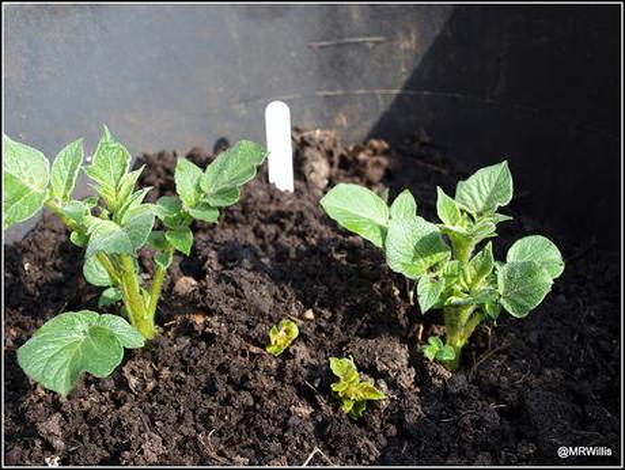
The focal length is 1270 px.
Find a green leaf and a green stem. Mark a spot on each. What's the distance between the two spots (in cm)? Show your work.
Green leaf: pixel (76, 348), depth: about 73.3 cm
Green stem: pixel (135, 299), depth: about 79.6 cm
Offset in the image plane: about 3.5 cm
Depth offset = 79.6 - 73.3 = 6.3 cm
Distance = sqrt(offset in the image plane^2 + depth offset^2) = sqrt(3.5^2 + 6.3^2) = 7.2 cm
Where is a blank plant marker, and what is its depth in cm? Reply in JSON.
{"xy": [279, 146], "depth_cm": 93.0}
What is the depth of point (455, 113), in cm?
102.9
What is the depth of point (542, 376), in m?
0.825
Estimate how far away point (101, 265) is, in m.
0.803
